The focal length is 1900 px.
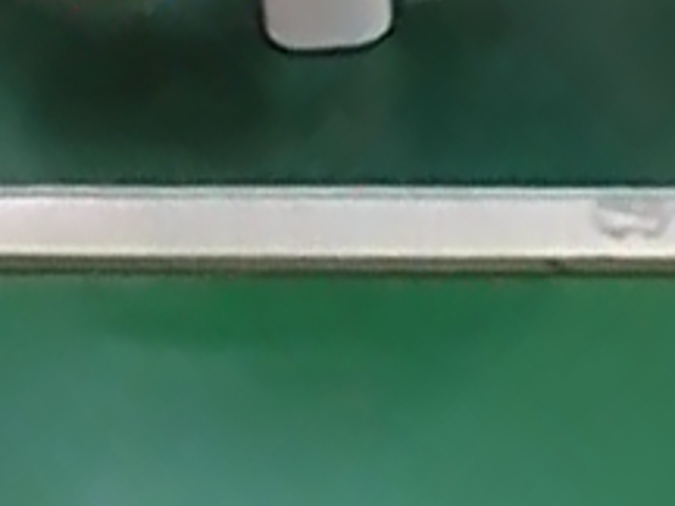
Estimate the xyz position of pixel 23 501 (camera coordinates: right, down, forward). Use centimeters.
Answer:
(-10.2, 8.1, 64.3)

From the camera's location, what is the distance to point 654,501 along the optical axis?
0.637 metres

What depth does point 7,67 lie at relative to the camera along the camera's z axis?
929mm

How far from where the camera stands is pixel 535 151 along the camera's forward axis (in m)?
0.858

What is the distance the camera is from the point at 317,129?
874mm

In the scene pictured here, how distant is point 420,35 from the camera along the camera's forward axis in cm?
87.2

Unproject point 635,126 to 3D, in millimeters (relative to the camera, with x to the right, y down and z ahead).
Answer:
(134, -57, 849)

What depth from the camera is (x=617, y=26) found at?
0.841 meters

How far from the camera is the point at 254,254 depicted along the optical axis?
738 mm

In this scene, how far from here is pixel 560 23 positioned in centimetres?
84.5

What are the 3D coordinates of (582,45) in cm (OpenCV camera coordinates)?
(10.9, -9.3, 84.5)

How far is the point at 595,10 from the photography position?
840mm
